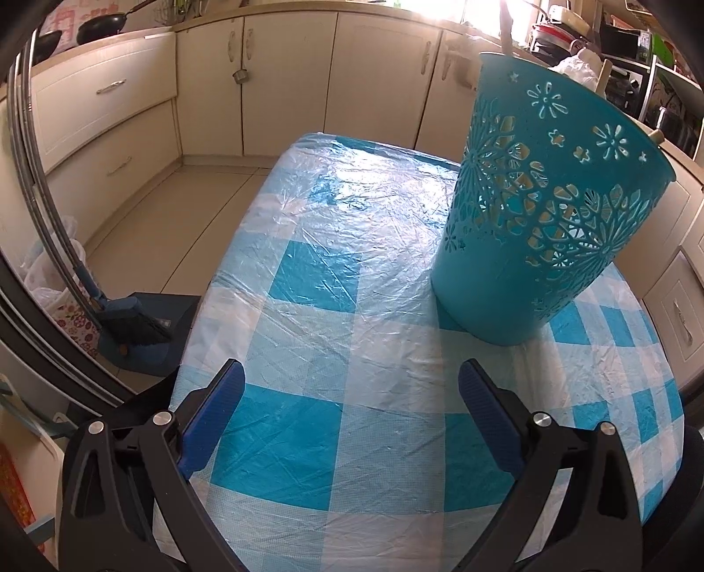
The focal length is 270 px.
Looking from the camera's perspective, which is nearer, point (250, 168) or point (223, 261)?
point (223, 261)

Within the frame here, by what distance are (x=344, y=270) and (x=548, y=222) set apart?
13.1 cm

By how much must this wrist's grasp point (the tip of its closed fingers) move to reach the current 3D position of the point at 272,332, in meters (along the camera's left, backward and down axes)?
(0.044, -0.016, -0.009)

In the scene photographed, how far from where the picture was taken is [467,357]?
0.154 m

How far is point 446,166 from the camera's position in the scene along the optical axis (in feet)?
1.108

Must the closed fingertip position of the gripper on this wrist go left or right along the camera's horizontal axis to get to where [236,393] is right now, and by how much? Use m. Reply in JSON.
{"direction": "left", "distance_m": 0.049}

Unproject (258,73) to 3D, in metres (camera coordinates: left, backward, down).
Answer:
(0.355, -0.769, -0.828)

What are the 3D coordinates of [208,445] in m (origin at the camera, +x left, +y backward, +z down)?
(0.048, -0.071, 0.054)

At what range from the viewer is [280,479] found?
0.315 ft

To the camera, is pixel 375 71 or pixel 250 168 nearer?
pixel 375 71

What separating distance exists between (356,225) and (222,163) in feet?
3.958

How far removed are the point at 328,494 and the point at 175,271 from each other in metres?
0.810

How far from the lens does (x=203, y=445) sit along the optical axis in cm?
6.8

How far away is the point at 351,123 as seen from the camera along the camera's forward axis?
92.0 centimetres

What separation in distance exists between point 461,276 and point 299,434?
0.125 m

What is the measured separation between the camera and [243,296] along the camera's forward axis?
0.159m

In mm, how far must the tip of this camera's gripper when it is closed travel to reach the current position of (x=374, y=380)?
21

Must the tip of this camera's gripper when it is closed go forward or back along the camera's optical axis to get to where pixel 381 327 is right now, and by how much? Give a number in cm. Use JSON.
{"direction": "forward", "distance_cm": 3.0}

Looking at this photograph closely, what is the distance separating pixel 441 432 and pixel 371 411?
0.040 meters

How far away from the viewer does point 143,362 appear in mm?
437

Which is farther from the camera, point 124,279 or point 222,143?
point 222,143

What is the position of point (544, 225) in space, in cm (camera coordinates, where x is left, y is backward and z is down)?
(-8.6, -9.5, -2.7)

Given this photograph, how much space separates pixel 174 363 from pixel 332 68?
1.049 metres

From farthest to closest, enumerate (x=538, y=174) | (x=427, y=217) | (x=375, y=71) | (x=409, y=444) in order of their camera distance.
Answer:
(x=375, y=71) > (x=427, y=217) > (x=409, y=444) > (x=538, y=174)

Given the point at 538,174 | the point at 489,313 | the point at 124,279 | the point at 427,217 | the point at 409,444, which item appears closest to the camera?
the point at 538,174

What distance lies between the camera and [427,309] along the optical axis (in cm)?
17.5

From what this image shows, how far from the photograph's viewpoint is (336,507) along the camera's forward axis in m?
0.091
